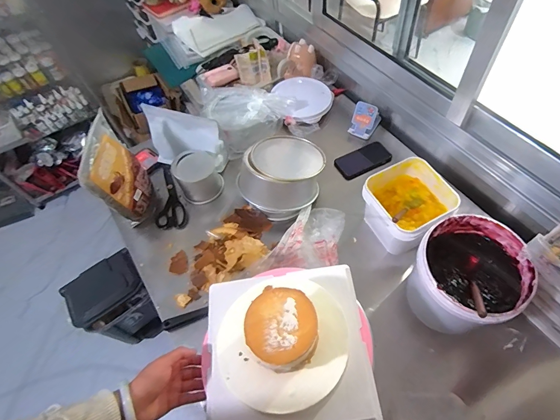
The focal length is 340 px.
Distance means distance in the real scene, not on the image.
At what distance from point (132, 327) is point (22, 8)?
1336 mm

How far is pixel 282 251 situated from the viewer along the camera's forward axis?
780mm

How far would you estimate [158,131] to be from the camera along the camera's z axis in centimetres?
92.9

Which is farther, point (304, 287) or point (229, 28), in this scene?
point (229, 28)

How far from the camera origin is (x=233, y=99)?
39.38 inches

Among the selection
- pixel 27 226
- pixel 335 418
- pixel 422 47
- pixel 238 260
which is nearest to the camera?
pixel 335 418

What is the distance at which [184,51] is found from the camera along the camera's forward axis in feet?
4.59

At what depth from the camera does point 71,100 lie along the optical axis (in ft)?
5.42

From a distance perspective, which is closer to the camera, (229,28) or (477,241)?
(477,241)

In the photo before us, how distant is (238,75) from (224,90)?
16.1cm

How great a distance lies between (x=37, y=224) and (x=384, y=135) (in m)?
1.82

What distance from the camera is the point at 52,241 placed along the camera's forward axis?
182.0 cm

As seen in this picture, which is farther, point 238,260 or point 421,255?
point 238,260

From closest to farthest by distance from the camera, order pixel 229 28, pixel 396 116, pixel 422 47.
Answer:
pixel 396 116 < pixel 229 28 < pixel 422 47

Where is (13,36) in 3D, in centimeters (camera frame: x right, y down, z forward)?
(-110.8, -72.5, 154.1)

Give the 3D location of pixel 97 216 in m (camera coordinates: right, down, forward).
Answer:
(-0.936, 0.035, 1.858)

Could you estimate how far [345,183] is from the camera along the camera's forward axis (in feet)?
3.00

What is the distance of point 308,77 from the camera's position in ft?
3.62

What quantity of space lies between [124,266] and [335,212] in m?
0.88

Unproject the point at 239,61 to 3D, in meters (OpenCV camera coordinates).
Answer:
(-0.125, -0.479, 1.106)

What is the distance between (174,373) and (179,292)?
24.2cm

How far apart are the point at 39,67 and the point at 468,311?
189.0 centimetres

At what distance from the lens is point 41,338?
1.76 m
